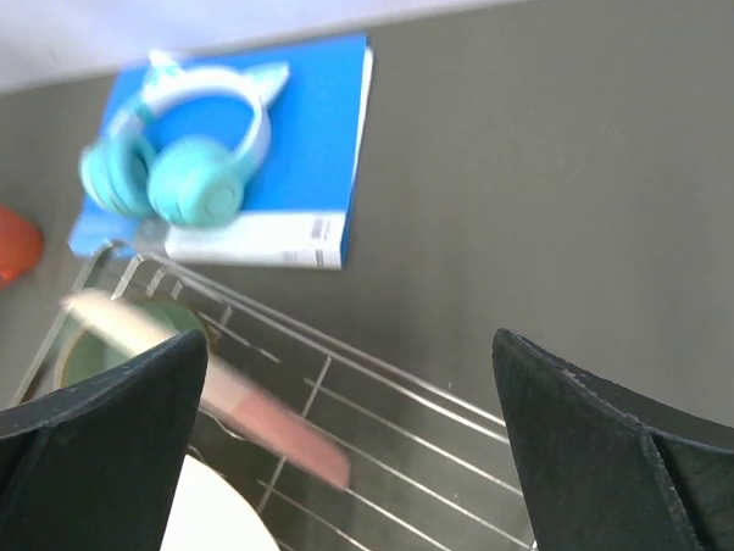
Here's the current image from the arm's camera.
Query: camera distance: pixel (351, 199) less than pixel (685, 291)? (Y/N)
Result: N.
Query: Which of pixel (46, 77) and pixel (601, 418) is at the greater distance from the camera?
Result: Pixel (46, 77).
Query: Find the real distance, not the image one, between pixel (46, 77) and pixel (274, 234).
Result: Around 0.433 m.
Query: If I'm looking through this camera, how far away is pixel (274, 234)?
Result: Around 0.453 m.
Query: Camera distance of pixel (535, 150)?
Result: Around 0.421 m.
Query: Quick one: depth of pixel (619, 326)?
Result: Around 0.368 m.
